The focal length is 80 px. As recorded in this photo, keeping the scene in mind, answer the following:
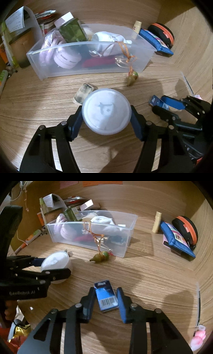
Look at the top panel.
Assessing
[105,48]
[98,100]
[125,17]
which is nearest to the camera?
[98,100]

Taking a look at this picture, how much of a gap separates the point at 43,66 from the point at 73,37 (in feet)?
0.265

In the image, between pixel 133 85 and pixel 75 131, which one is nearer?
pixel 75 131

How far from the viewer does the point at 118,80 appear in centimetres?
17.3

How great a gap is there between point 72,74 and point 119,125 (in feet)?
0.447

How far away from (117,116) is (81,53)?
4.38 inches

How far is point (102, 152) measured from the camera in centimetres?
8.9

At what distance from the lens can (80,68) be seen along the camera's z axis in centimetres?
15.4

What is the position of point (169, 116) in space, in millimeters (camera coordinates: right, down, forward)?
(102, 49, 98)

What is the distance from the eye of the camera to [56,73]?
0.149 meters

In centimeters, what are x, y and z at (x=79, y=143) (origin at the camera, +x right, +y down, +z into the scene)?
(-3.9, 8.2, 9.3)

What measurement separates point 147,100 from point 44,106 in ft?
0.648

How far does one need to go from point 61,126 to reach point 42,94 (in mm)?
108

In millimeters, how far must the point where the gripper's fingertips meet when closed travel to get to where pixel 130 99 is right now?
50

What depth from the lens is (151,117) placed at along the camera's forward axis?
12.8 cm

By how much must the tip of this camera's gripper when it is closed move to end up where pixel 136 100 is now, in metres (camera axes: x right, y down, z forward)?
(0.057, -0.008, 0.017)

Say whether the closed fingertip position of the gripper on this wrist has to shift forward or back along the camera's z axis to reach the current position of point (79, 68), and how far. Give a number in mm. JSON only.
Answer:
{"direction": "forward", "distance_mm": 24}

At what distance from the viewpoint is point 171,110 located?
0.457ft

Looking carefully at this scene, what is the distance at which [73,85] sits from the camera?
15.0cm

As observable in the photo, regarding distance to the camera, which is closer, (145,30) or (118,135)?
(118,135)

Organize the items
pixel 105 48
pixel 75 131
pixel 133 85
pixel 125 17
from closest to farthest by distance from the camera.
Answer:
pixel 75 131 < pixel 105 48 < pixel 133 85 < pixel 125 17

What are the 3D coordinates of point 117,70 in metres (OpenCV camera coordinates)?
(0.025, -0.035, 0.178)

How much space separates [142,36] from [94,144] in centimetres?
43.4

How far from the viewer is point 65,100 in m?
0.131

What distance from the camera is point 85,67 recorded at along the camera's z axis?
15.7 cm

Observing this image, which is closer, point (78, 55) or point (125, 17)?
point (78, 55)

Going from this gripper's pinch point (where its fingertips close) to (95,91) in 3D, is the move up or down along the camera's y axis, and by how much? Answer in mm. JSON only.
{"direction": "up", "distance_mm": 28}
